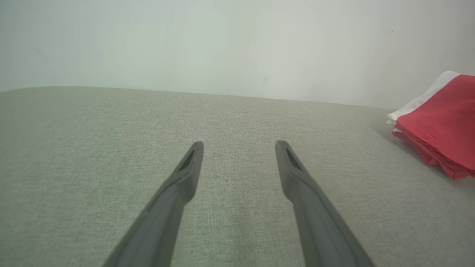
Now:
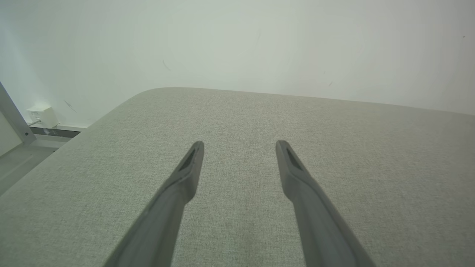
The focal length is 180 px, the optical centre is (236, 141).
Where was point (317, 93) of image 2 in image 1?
[250, 90]
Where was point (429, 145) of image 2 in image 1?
[366, 159]
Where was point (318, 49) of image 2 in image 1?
[247, 39]
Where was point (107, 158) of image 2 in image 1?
out of view
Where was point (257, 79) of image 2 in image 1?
[177, 73]
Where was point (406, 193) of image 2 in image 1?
hidden
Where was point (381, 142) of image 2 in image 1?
[310, 164]
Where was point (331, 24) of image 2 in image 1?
[259, 9]
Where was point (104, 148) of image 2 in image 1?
out of view
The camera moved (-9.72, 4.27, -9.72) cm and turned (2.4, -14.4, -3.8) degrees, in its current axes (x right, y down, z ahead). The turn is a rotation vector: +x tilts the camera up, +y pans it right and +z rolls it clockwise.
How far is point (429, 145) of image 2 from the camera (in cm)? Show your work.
Same point in image 1: (366, 159)
Lens distortion: too large to triangulate
Estimated depth ≈ 29.1 cm
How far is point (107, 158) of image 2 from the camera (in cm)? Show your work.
Same point in image 1: out of view, so can't triangulate
Estimated depth ≈ 25.2 cm
